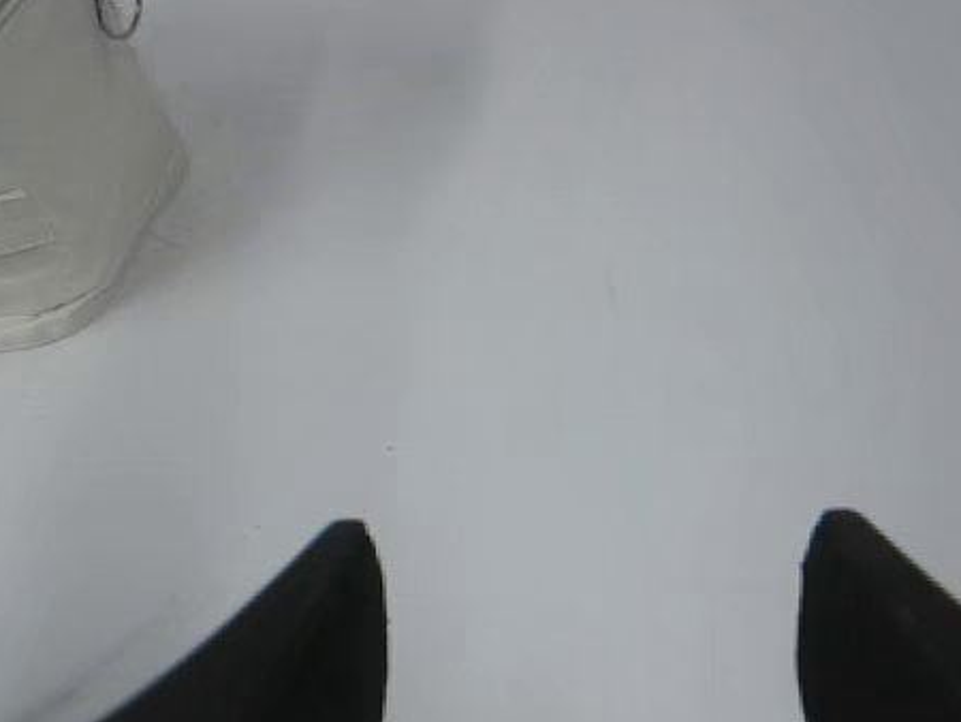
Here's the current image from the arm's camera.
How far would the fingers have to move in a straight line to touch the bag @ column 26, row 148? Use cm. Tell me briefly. The Euclidean distance from the gripper fingertips to the bag @ column 26, row 148 is 32.1 cm.
